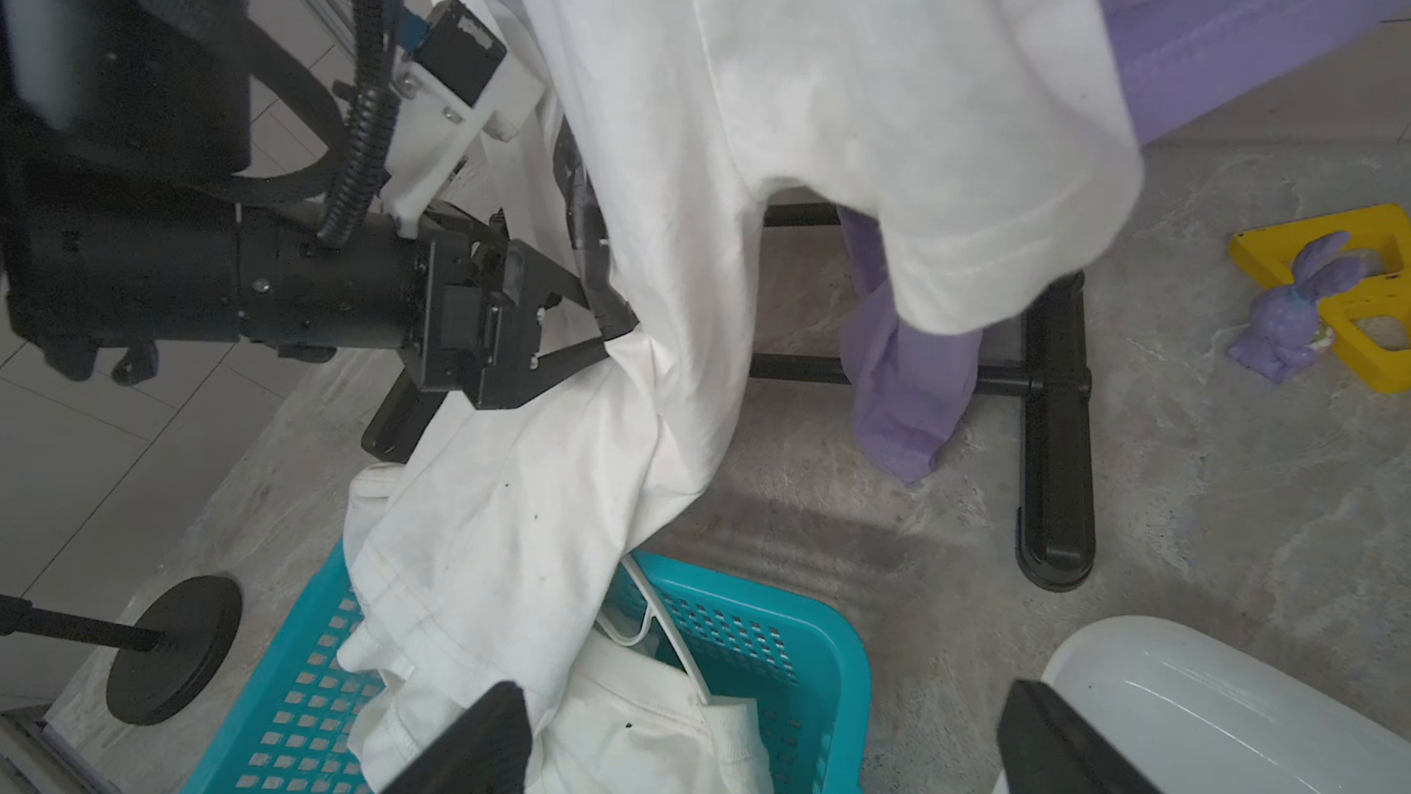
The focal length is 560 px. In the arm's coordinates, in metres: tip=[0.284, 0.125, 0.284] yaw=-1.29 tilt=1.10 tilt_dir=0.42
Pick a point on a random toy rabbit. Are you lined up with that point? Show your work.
Random toy rabbit: pixel (1293, 309)
Where the gripper would land, going straight down: (897, 780)
Gap right in the picture ≈ 0.259 m
Gap up in the picture ≈ 0.210 m
Picture right, in the arm's axes = (cos(yaw), sin(yaw)) = (cos(-1.29), sin(-1.29)) = (0.277, -0.961)
Picture up, in the arm's axes = (-sin(yaw), cos(yaw)) = (0.961, 0.277)
Move = gap right · picture right + gap up · picture up = 0.259 · (0.277, -0.961) + 0.210 · (0.961, 0.277) = (0.274, -0.191) m
New position = tip + move = (0.284, 0.125) + (0.274, -0.191) = (0.558, -0.066) m
Length of the move = √(0.274² + (-0.191)²) = 0.334 m
Lined up (within 0.02 m)? 0.334 ≥ 0.02, so no
